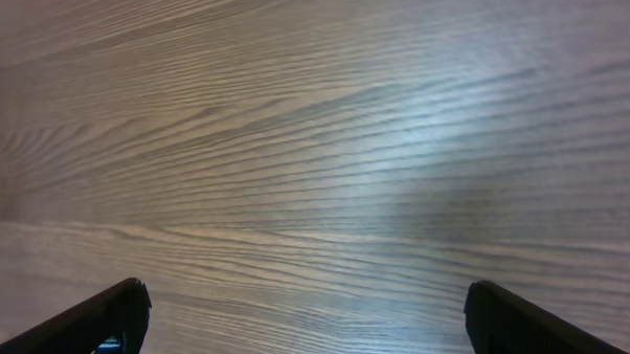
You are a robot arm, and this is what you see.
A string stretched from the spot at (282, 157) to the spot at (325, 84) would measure 7.4 centimeters.
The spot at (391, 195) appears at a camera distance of 27.3 centimeters.
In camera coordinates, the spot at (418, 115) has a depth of 26.1 centimeters.
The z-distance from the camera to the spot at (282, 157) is 30.5 centimeters.
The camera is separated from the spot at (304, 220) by 30.2 centimeters.
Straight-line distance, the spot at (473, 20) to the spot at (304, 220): 20.3 centimeters.
